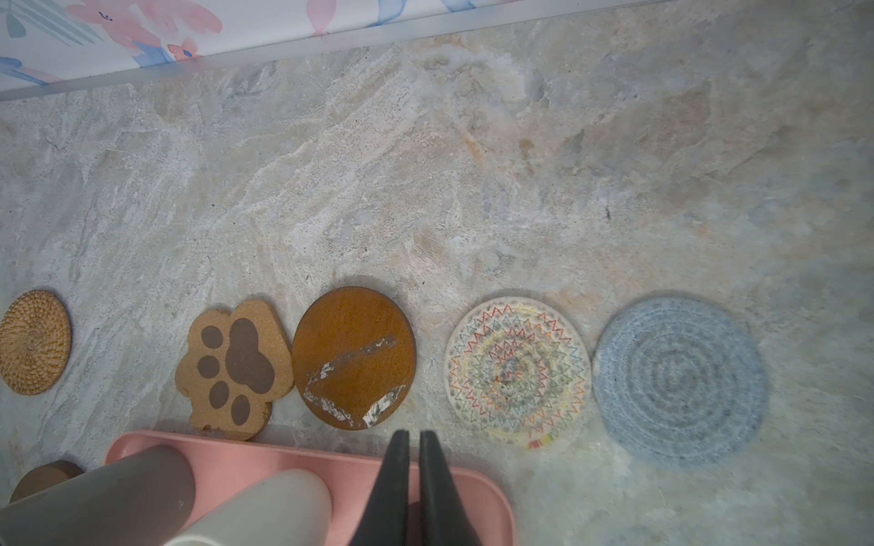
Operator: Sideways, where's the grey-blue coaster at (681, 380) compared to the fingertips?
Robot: right by 18.5 centimeters
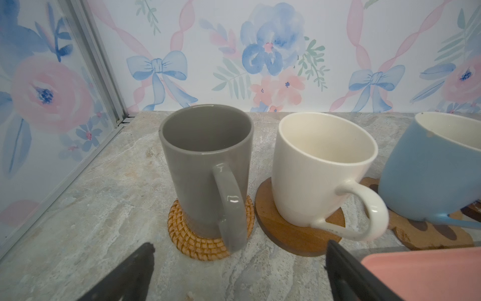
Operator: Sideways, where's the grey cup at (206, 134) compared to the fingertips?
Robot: left by 3.3 centimeters
